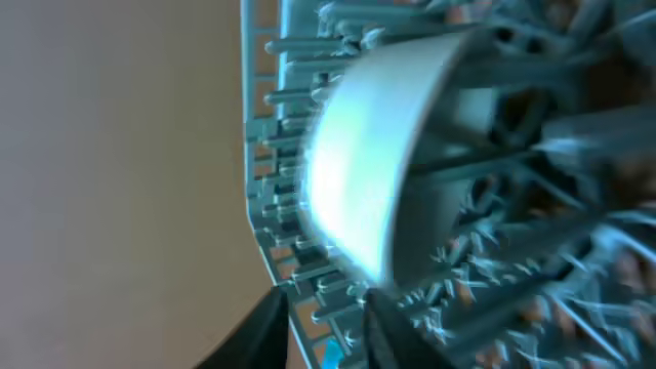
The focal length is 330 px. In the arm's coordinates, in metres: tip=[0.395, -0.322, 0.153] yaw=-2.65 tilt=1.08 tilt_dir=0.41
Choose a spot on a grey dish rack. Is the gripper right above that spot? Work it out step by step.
Grey dish rack: at (277, 205)
Where the gripper would land: (594, 205)
Gap right in the picture: about -0.359 m
Gap up in the picture: about -0.134 m
Picture right, in the arm's axes = (cos(yaw), sin(yaw)) = (cos(-2.65), sin(-2.65)) = (-0.882, -0.472)
Picture up, in the arm's axes = (-sin(yaw), cos(yaw)) = (0.472, -0.882)
Move = gap right * picture right + gap up * picture up = -0.359 * (-0.882, -0.472) + (-0.134) * (0.472, -0.882) = (0.253, 0.288) m
Target = tip + move = (0.395, -0.322) + (0.253, 0.288) = (0.648, -0.034) m
Length of the move = sqrt(0.253^2 + 0.288^2) = 0.383 m
Lined up (within 0.02 m)? 0.383 >= 0.02, so no
